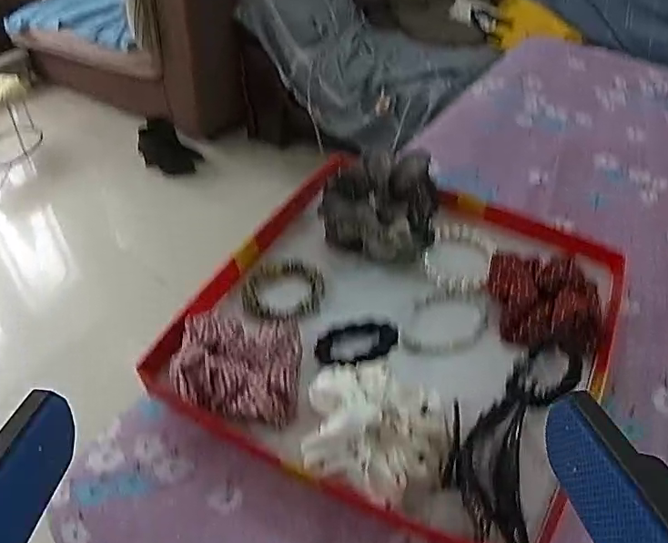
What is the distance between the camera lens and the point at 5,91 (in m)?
1.952

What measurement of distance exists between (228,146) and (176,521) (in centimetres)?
188.3

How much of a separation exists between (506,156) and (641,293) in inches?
8.30

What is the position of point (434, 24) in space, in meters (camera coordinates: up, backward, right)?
(0.780, -1.638, 0.326)

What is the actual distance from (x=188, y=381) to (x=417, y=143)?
36.7 cm

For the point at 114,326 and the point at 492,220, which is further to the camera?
the point at 114,326

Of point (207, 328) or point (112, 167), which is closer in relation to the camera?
point (207, 328)

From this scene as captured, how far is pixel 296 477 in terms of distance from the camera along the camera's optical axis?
0.315 metres

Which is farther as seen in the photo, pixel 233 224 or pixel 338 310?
pixel 233 224

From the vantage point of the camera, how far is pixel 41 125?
2.331 meters

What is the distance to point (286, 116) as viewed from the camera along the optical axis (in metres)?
1.913

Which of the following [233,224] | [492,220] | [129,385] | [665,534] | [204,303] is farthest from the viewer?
[233,224]

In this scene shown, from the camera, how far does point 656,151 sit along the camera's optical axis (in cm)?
55.5

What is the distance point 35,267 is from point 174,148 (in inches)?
25.71

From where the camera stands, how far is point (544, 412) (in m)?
0.337

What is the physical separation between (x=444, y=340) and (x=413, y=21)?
1557 mm

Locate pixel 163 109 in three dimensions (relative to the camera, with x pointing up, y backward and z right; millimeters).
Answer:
(635, -2078, -675)

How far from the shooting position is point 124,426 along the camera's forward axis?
13.45 inches

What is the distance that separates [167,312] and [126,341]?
138 millimetres

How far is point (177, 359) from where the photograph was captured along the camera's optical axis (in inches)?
12.70

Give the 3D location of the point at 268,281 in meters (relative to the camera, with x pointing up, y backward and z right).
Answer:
(-0.007, -0.417, -0.049)

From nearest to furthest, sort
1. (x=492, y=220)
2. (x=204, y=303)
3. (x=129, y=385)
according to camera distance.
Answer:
1. (x=204, y=303)
2. (x=492, y=220)
3. (x=129, y=385)

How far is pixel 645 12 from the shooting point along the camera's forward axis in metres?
1.384
